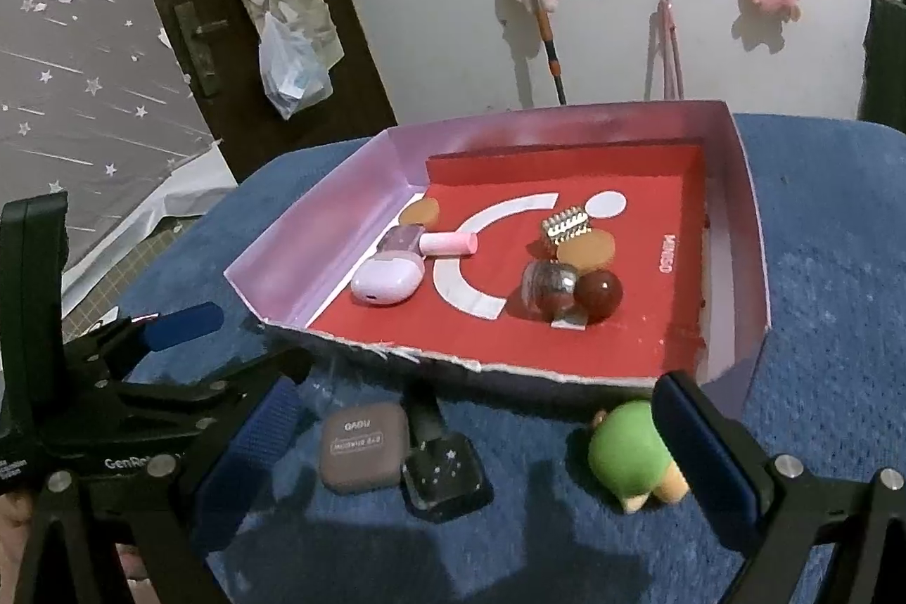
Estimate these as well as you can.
Q: How far from the camera would you say the green mushroom toy near <630, 459> is? Report lengths in cm. Round it. Spell it out.
A: fourteen centimetres
Q: How far away does the brown ball near <598, 291> sit from the point where this was shot? Report lengths in cm. Round it. Spell it out.
A: twenty-two centimetres
Q: Let me know whether the brown ball near <598, 291> exceeds 5.3 centimetres in width.
A: no
